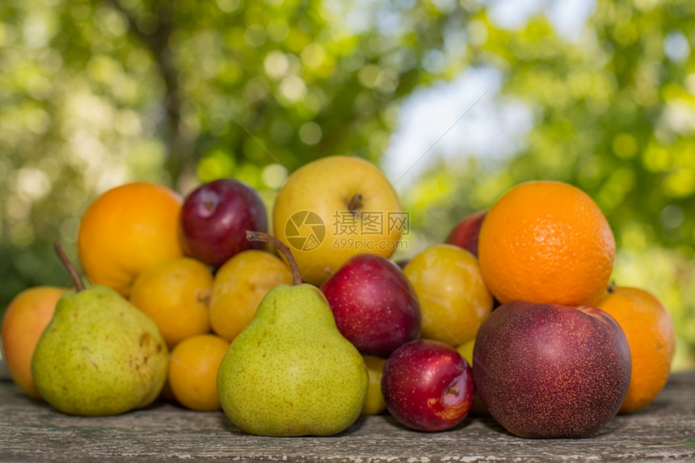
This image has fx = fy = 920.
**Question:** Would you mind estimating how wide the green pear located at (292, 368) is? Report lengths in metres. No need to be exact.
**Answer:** 0.07 metres

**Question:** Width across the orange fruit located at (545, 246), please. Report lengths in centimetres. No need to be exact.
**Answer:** 7 centimetres

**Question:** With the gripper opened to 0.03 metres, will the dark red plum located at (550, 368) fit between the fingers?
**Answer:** no

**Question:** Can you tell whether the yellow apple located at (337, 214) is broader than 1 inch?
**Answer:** yes

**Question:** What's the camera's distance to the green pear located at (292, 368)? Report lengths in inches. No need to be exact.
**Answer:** 17 inches

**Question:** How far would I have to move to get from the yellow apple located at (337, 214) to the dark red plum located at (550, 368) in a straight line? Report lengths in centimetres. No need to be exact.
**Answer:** 15 centimetres

